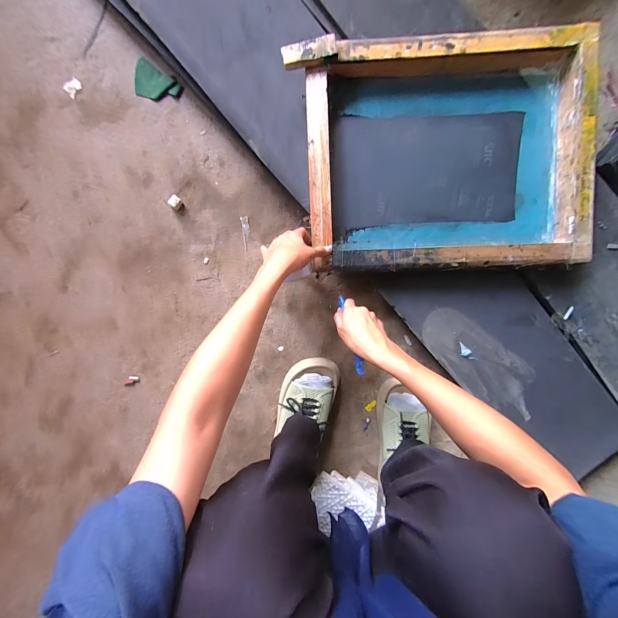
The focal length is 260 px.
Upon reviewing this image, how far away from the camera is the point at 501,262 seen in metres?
0.440

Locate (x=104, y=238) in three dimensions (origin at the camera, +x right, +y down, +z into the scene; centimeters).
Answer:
(-40.4, -13.8, 51.8)

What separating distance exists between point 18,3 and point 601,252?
116.8 cm

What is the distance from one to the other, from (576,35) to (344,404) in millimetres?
727

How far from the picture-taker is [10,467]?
1.729 ft

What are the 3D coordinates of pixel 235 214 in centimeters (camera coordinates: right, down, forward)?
(-14.9, -18.9, 52.8)

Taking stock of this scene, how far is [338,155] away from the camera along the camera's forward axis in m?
0.474

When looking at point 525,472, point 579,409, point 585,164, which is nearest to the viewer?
point 525,472

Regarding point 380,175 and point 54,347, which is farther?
point 54,347

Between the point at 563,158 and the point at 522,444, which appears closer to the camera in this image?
the point at 522,444

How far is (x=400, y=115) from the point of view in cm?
46.5

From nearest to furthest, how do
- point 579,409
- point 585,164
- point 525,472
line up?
point 525,472
point 585,164
point 579,409

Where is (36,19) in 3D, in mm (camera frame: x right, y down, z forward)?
(-515, -547, 496)

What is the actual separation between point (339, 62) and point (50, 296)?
682mm

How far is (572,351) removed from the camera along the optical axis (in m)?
0.496

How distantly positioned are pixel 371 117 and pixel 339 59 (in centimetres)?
9.9

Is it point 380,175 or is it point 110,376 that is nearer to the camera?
point 380,175

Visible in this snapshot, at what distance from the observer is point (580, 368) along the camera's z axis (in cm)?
49.9

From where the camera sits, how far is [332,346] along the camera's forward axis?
0.540 meters

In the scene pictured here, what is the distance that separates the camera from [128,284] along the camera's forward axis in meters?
0.524

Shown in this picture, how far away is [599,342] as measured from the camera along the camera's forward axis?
489 millimetres

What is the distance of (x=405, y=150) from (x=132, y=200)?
52.6cm

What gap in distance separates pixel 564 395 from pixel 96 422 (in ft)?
3.047
